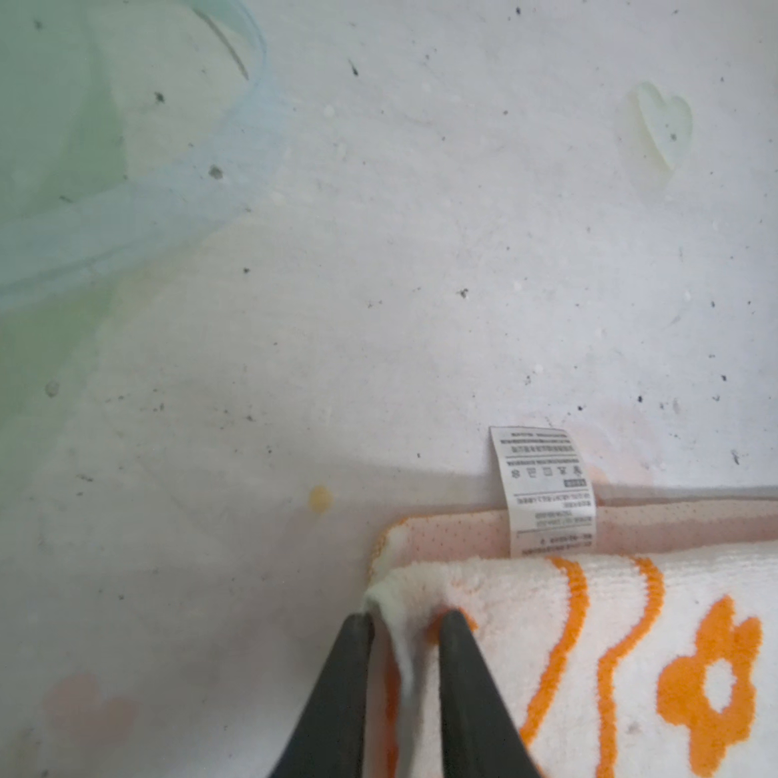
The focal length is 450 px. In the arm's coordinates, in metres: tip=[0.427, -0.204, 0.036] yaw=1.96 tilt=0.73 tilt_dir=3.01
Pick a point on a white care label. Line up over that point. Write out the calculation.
White care label: at (539, 460)
Spot straight below the gripper: (402, 645)
Error right in the picture: about 0.056 m
Error up in the picture: about 0.036 m
Picture right, in the arm's axes = (cos(yaw), sin(yaw)) = (cos(1.96), sin(1.96)) = (-0.379, 0.925)
Picture up, in the arm's axes = (-sin(yaw), cos(yaw)) = (-0.925, -0.379)
Move = error right * picture right + error up * picture up = 0.056 * (-0.379, 0.925) + 0.036 * (-0.925, -0.379) = (-0.055, 0.038) m
New position = tip + move = (0.427, -0.204) + (-0.055, 0.038) = (0.372, -0.166) m
Length of the move = sqrt((-0.055)^2 + 0.038^2) = 0.067 m
Lined up before moving (within 0.02 m)? 0.067 >= 0.02, so no
